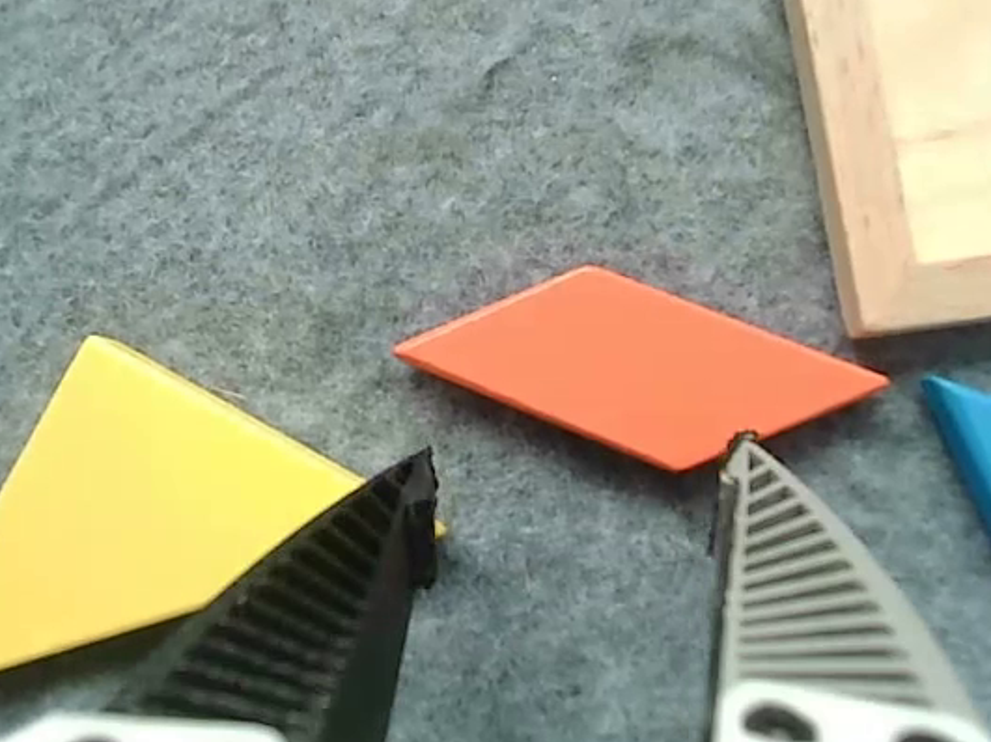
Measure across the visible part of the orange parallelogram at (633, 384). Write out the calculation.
True span ~ 2.5 cm
Opposite edges: (610, 445), (668, 292)
Span in the image = sqrt((668 - 610)**2 + (445 - 292)**2) = 164 px
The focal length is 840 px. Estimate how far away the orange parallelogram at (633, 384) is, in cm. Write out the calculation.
Distance from the camera = focal length * true span / span in the image = 840 * 2.5 / 164 = 12.8 cm
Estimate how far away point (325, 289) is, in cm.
14.4
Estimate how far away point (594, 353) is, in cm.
12.9
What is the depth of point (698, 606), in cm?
13.1
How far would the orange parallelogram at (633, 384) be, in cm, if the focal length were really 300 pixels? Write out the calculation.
Distance from the camera = focal length * true span / span in the image = 300 * 2.5 / 164 = 4.6 cm
